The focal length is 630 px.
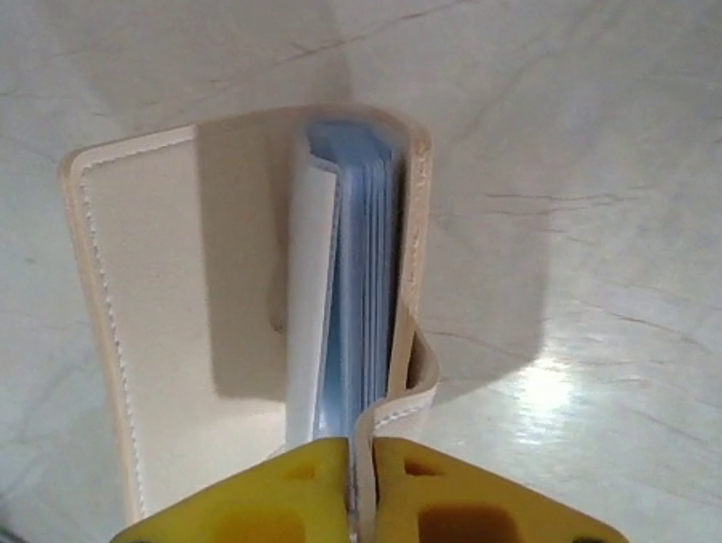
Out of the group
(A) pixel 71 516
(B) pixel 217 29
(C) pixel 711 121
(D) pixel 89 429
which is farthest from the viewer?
(A) pixel 71 516

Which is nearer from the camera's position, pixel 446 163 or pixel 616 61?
pixel 616 61

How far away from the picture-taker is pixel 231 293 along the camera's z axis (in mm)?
173

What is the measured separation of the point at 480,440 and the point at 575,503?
0.030 metres

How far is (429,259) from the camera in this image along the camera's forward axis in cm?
17.5

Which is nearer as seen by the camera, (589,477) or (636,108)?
(636,108)

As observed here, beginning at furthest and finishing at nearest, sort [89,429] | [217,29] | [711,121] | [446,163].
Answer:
[89,429]
[217,29]
[446,163]
[711,121]

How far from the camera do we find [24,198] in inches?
10.23

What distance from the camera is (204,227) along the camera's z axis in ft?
0.535

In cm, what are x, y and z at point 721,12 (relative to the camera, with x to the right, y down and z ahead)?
(7.2, -5.2, 12.4)

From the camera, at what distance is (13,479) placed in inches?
13.69

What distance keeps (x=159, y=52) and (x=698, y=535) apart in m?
0.207

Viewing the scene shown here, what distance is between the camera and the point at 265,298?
7.14 inches

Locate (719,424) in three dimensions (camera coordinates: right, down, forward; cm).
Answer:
(8.5, 3.6, 15.2)

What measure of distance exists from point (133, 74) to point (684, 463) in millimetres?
199

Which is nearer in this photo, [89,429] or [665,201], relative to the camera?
[665,201]

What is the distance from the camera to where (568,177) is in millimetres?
149

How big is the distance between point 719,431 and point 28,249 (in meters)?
0.263

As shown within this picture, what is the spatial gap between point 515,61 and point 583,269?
0.173 ft

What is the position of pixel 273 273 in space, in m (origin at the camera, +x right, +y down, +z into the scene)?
(-0.025, 0.001, 0.182)

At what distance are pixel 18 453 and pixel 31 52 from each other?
216 millimetres

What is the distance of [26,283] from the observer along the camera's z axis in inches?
11.01

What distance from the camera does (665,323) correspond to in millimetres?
150
